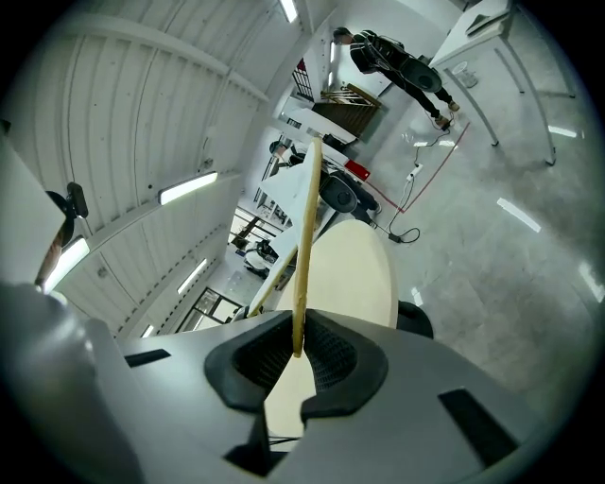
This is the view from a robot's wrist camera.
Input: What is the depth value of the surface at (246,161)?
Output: 3.49 m
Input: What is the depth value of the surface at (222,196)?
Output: 3.72 m
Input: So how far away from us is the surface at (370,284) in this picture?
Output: 0.33 m
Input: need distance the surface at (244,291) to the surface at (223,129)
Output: 5.01 m
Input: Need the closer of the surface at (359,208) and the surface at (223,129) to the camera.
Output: The surface at (359,208)
